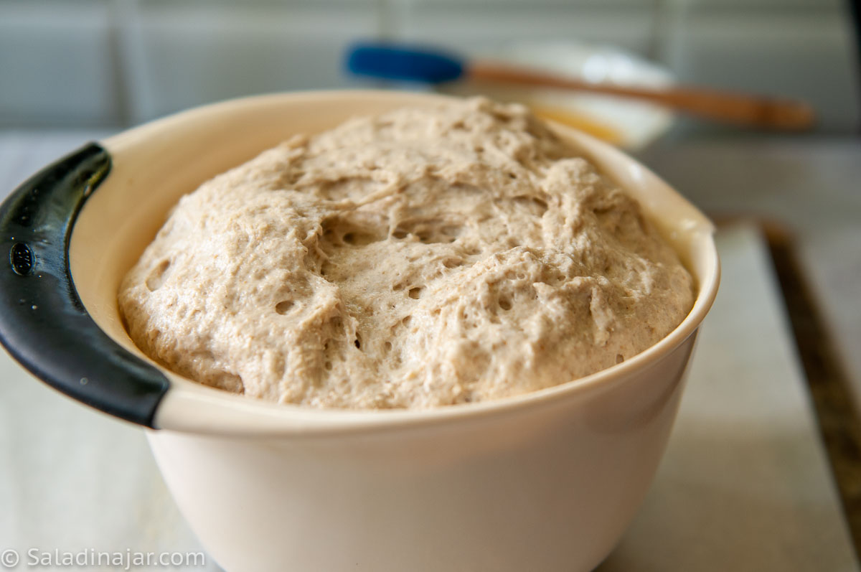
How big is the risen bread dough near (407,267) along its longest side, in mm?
192 mm

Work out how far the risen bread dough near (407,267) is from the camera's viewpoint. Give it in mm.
404 mm

